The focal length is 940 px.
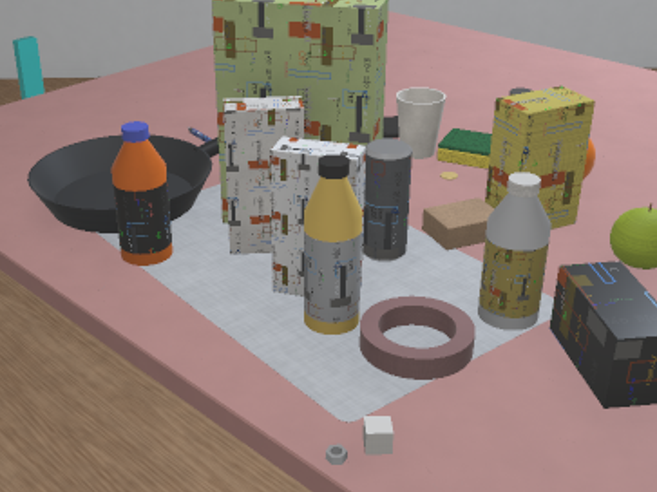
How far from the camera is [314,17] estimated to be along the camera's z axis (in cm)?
101.9

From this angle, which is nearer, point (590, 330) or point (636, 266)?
point (590, 330)

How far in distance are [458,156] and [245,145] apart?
40.0 cm

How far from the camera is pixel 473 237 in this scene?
1.124 meters

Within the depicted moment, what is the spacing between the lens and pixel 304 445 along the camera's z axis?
0.808 meters

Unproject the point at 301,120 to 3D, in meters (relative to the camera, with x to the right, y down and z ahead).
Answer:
(-0.030, -0.138, 1.031)

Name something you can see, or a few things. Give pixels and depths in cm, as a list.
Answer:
- cube (377, 435): 79.0 cm
- box (457, 223): 111.4 cm
- bottle (332, 250): 91.0 cm

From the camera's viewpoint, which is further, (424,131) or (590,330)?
(424,131)

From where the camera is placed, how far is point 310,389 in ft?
2.877

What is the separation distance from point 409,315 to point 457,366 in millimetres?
90

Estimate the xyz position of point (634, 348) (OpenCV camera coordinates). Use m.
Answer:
(0.263, 0.088, 0.833)

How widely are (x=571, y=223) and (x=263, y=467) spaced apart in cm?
118.5

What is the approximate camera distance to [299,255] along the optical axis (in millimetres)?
998

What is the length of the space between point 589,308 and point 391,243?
10.47 inches

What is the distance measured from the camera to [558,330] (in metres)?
0.951

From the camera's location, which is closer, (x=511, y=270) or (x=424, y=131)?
(x=511, y=270)

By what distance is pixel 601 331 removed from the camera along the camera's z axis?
2.803 feet

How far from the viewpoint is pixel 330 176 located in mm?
888
